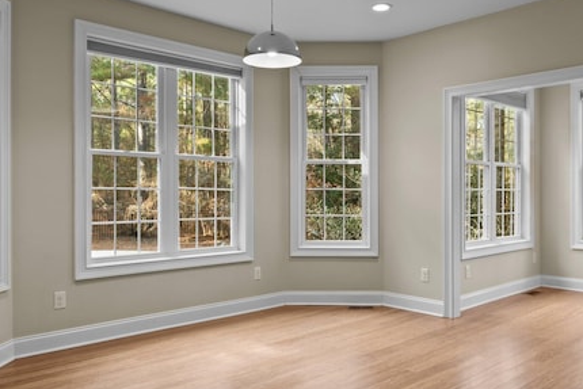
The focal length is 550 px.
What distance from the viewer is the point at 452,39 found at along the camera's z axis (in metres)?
5.18

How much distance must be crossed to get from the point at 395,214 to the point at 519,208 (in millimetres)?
2107

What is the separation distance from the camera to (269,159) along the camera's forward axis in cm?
571

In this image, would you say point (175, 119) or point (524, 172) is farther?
point (524, 172)

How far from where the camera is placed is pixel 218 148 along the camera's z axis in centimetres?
546

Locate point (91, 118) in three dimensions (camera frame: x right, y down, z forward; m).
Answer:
(-1.61, -0.62, 4.59)

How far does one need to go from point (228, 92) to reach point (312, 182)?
128cm

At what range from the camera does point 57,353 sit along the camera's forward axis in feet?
14.0

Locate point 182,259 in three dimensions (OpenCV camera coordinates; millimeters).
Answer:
(-981, 588, 5071)

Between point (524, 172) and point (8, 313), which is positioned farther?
point (524, 172)

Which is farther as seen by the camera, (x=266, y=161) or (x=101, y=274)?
(x=266, y=161)

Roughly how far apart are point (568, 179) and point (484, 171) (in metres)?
1.26

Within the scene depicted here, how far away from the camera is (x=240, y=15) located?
4.98m

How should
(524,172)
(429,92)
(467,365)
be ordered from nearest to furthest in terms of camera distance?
1. (467,365)
2. (429,92)
3. (524,172)

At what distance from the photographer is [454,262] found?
5298mm

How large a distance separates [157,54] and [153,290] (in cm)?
206

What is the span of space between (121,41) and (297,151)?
80.0 inches

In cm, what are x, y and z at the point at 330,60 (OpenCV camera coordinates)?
(41, -141, 579)

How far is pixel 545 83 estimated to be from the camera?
4452 mm

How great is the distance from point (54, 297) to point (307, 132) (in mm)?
2905

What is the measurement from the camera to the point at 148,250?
499 cm

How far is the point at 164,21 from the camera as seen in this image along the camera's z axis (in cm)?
493

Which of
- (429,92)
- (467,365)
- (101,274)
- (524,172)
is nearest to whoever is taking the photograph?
(467,365)
